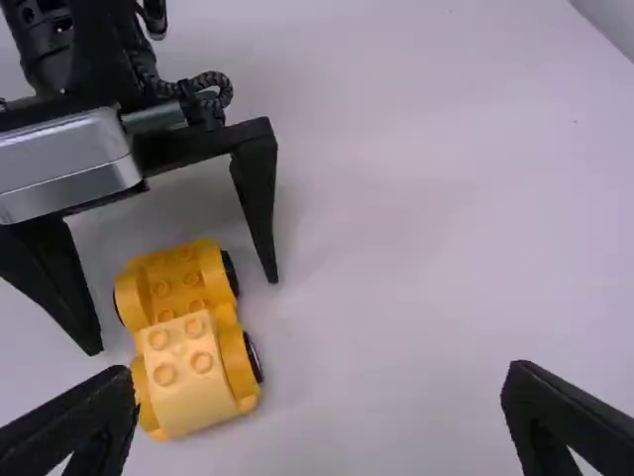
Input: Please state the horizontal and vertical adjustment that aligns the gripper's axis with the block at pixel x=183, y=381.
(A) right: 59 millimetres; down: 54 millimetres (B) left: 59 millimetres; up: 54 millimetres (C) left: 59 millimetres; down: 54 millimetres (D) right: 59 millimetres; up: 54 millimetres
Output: C
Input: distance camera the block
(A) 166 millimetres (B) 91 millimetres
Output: A
